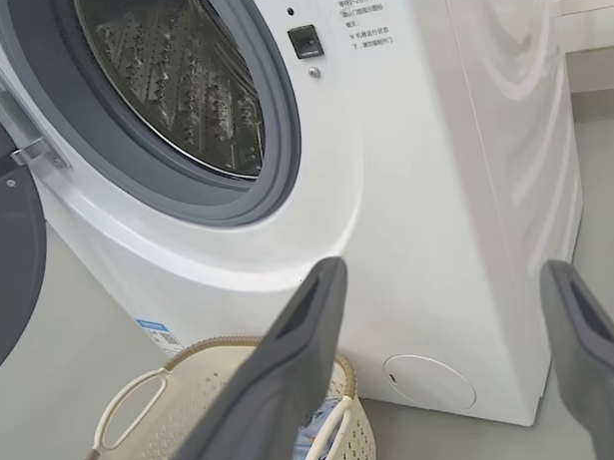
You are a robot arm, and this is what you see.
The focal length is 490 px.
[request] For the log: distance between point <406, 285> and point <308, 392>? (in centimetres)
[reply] ~36.4 cm
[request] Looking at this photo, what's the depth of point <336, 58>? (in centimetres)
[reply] Somewhere near 34.0 cm.
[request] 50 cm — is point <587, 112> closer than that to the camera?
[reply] No
